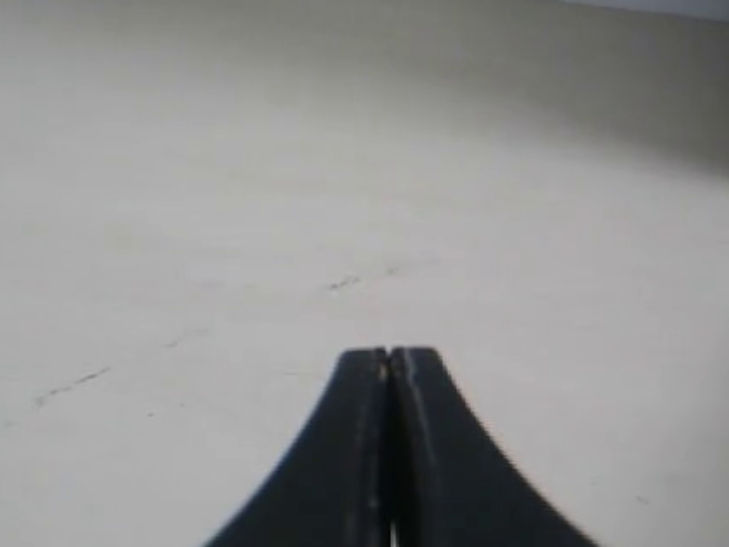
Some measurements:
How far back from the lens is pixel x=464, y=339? 373 millimeters
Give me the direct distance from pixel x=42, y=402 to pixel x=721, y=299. 301 millimeters
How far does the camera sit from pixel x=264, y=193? 440 millimeters
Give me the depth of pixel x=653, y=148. 506 millimeters
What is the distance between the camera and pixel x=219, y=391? 340 millimeters
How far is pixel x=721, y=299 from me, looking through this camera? 407 millimeters
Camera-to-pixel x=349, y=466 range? 87 millimeters
